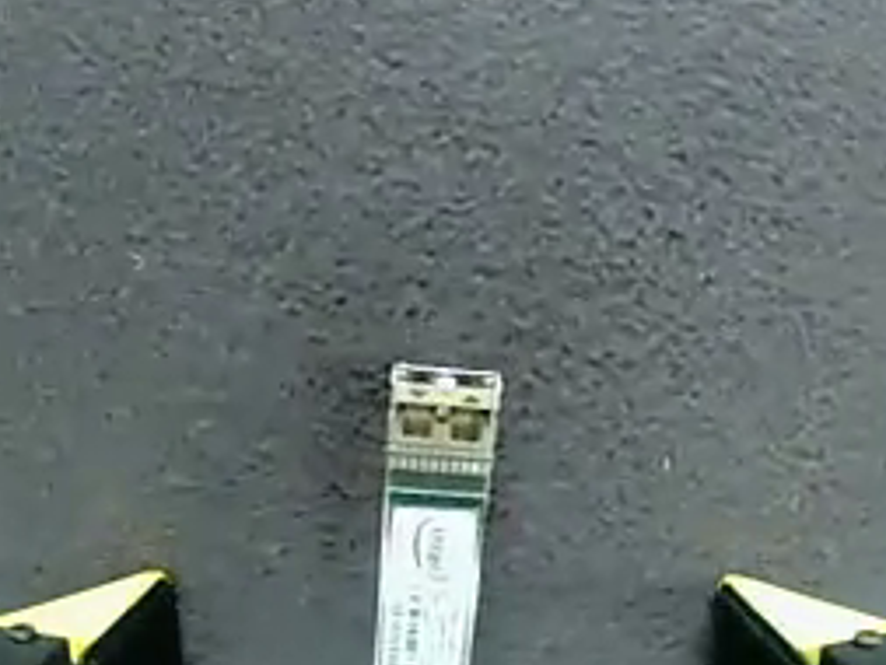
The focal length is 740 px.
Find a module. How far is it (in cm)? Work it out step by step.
Pixel: (428, 600)
Endpoints: (379, 548), (480, 557)
Size in the image = sqrt((480 - 379)**2 + (557 - 548)**2) = 101 px
Physical size ~ 1.3 cm
Distance from the camera = focal length * physical size / size in the image = 740 * 1.3 / 101 = 9.5 cm
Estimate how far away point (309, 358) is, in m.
0.100
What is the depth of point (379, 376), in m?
0.100
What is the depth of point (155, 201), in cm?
9.8
